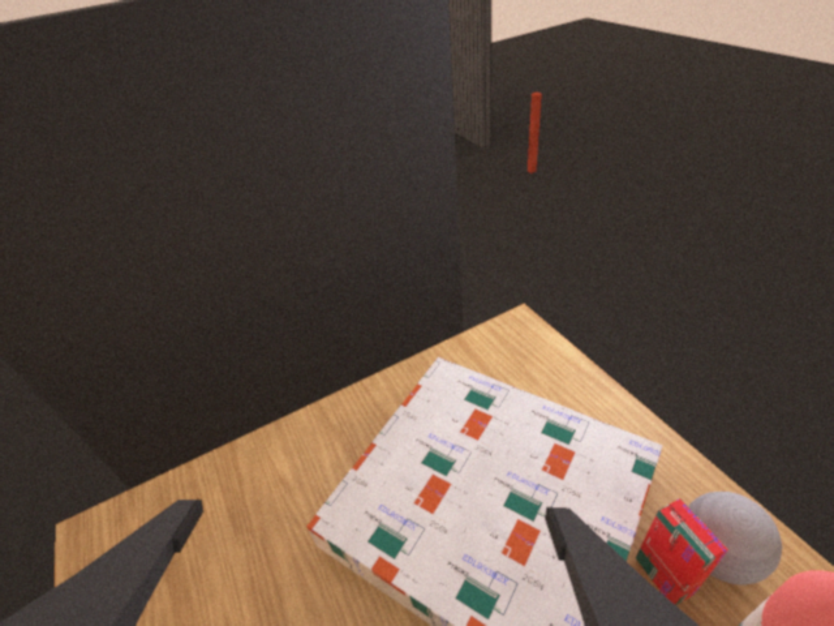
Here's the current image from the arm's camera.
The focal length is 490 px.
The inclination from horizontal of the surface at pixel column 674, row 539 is 89°.
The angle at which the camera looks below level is 42°.
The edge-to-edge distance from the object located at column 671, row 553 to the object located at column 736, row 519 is 0.7 centimetres.
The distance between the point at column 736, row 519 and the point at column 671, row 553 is 5.6 centimetres.
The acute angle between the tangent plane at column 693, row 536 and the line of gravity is 89°.
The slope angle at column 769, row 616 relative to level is 90°.
